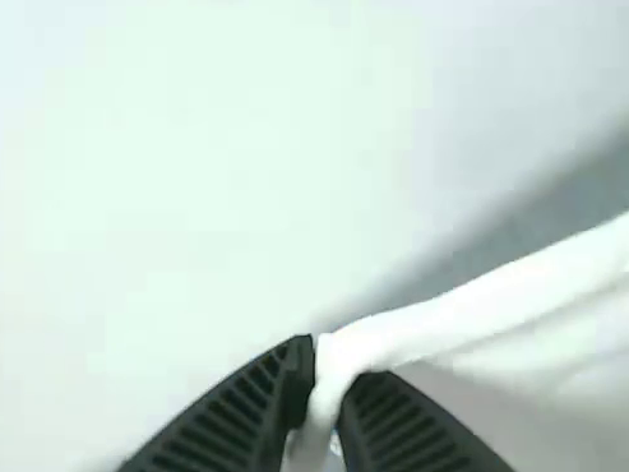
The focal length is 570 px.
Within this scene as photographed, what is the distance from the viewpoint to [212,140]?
1.534 feet

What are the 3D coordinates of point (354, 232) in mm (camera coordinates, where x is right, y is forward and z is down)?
(37, 532, -3)

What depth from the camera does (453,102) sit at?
487 millimetres

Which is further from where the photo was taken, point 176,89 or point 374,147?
point 374,147

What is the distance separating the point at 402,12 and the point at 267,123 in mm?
134

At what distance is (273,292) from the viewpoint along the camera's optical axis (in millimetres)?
552

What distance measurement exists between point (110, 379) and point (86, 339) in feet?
0.196

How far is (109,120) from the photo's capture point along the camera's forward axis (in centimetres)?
44.4

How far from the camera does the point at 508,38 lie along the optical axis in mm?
463

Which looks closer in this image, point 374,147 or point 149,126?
point 149,126

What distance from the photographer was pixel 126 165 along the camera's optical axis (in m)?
0.466

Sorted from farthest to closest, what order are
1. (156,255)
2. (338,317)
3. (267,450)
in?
1. (338,317)
2. (156,255)
3. (267,450)

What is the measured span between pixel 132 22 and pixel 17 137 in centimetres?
12.2

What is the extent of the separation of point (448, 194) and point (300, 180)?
0.463ft

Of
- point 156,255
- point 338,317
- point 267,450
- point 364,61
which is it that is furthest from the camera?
point 338,317

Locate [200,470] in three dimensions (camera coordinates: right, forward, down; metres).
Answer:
(-0.017, 0.089, 0.036)

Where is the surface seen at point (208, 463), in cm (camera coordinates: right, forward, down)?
(-1.7, 9.2, 3.6)

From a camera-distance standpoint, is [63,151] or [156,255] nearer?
[63,151]

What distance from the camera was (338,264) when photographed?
1.797ft

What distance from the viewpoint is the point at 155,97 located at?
1.443 feet

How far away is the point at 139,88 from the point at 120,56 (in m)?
0.025

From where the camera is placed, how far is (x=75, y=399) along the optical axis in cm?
60.5

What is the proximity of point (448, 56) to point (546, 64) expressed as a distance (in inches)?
3.42
